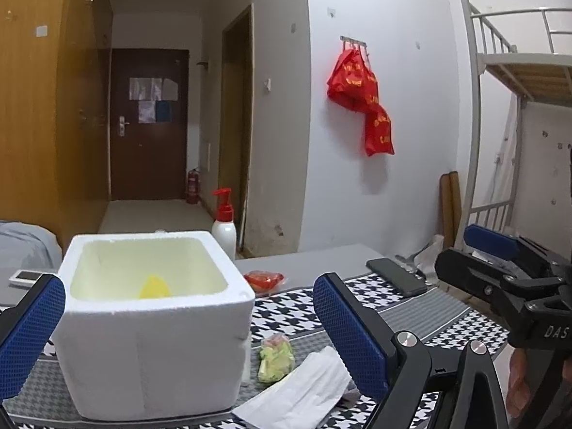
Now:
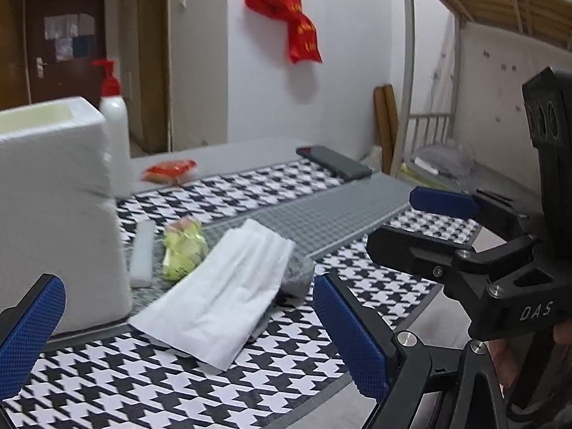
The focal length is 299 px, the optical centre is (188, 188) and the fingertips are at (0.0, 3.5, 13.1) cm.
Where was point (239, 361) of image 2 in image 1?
out of view
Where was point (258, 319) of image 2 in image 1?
[323, 417]
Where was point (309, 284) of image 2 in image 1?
[362, 393]
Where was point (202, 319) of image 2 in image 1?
[287, 415]
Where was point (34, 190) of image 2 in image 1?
[199, 338]
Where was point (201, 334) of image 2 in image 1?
[285, 425]
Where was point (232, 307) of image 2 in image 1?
[308, 408]
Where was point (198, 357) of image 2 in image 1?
out of view
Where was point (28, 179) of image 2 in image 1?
[197, 331]
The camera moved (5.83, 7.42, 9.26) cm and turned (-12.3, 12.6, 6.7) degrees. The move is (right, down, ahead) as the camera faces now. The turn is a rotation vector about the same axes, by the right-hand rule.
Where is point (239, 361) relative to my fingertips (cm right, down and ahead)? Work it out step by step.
Same point in image 1: out of view, so can't triangulate
Depth by eye ≈ 18.8 cm
Right of the camera ≈ 3.7 cm
Down from the camera ≈ 12.5 cm
Offset = (right, down, depth) - fingertips = (3.7, 12.5, 18.8) - (0.0, 3.5, 13.1) = (3.7, 9.0, 5.7) cm
Is that point where the fingertips would close? no
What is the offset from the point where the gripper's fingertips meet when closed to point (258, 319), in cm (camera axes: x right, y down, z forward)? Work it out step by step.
Same point in image 1: (323, 417)
Lens distortion: too large to triangulate
Depth by eye ≈ 20.3 cm
Right of the camera ≈ 5.2 cm
Down from the camera ≈ 9.7 cm
Offset = (right, down, depth) - fingertips = (5.2, 9.7, 20.3) - (0.0, 3.5, 13.1) = (5.2, 6.2, 7.2) cm
Is that point where the fingertips would close? no
